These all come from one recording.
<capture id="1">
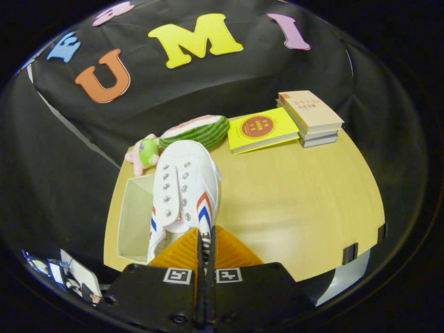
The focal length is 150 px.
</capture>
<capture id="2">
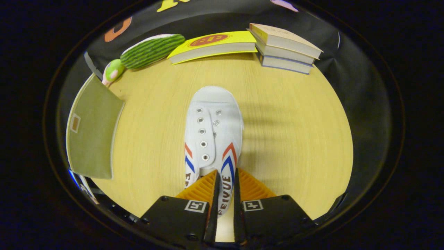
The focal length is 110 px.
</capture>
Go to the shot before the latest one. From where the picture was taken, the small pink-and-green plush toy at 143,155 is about 549 mm away.
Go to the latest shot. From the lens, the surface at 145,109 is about 215 mm away.
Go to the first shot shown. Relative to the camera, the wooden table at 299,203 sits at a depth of 391 mm.
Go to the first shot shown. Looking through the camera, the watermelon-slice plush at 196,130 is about 505 mm away.
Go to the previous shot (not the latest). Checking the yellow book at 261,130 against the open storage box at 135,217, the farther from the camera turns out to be the yellow book.
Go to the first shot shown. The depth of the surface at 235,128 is 579 mm.
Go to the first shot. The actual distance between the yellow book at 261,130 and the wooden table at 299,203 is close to 320 mm.
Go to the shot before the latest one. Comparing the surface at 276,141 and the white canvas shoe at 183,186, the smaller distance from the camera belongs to the white canvas shoe at 183,186.
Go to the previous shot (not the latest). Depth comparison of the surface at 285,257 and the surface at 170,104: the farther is the surface at 170,104.
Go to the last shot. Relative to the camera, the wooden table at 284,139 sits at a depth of 184 mm.
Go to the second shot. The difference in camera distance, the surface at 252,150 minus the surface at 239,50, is -74 mm.
